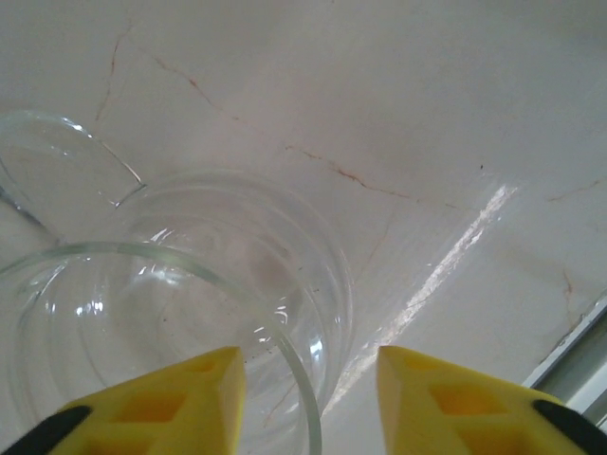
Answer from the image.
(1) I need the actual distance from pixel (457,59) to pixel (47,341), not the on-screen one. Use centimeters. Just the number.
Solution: 21.7
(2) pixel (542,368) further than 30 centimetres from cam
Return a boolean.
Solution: false
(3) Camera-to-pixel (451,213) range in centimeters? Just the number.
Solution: 15.8
